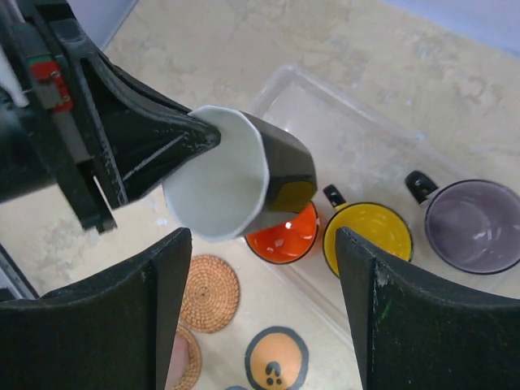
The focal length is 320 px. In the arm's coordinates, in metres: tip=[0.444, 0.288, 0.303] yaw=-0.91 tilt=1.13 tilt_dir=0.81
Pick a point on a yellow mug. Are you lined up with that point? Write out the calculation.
Yellow mug: at (374, 221)
Spot straight below the gripper: (320, 251)
Gap right in the image ≈ 0.057 m
Gap up in the image ≈ 0.032 m
Image right, in the arm's axes = (cos(yaw), sin(yaw)) = (cos(-0.91), sin(-0.91)) = (0.614, -0.790)
Image up, in the arm's axes = (-sin(yaw), cos(yaw)) = (0.790, 0.614)
Move = gap right × image right + gap up × image up = 0.057 × (0.614, -0.790) + 0.032 × (0.790, 0.614) = (0.060, -0.025) m
Goal = tip + move = (0.444, 0.288) + (0.060, -0.025) = (0.504, 0.263) m
Length of the move = √(0.060² + (-0.025)²) = 0.065 m
Lined up (within 0.02 m)? 0.065 ≥ 0.02, so no
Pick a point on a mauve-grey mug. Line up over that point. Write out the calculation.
Mauve-grey mug: at (472, 218)
Spot straight below the gripper: (320, 251)
Gap right in the image ≈ 0.166 m
Gap up in the image ≈ 0.038 m
Image right, in the arm's axes = (cos(yaw), sin(yaw)) = (cos(-0.91), sin(-0.91)) = (0.614, -0.790)
Image up, in the arm's axes = (-sin(yaw), cos(yaw)) = (0.790, 0.614)
Move = gap right × image right + gap up × image up = 0.166 × (0.614, -0.790) + 0.038 × (0.790, 0.614) = (0.132, -0.108) m
Goal = tip + move = (0.444, 0.288) + (0.132, -0.108) = (0.576, 0.180) m
Length of the move = √(0.132² + (-0.108)²) = 0.171 m
Already lined up (within 0.02 m)? 0.171 ≥ 0.02, so no
